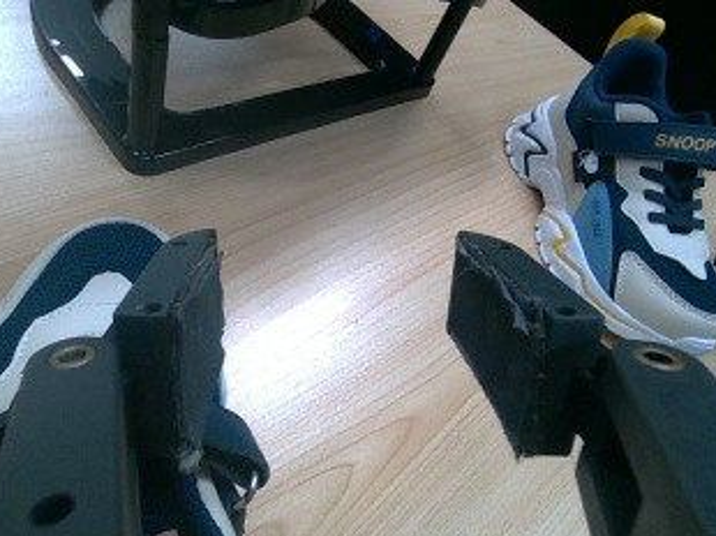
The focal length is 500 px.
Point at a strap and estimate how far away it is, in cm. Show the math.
Location: (700, 144)
Edge pixels: (660, 159), (665, 122)
Size in pixels = sqrt((665 - 660)**2 + (159 - 122)**2) = 37 px
Real size ~ 2.1 cm
Depth = focal length * real size / size in pixels = 500 * 2.1 / 37 = 28.4 cm
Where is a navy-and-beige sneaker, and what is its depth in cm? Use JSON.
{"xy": [615, 155], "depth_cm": 30.6}
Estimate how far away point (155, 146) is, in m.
0.265
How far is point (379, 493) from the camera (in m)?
0.210
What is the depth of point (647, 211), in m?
0.294
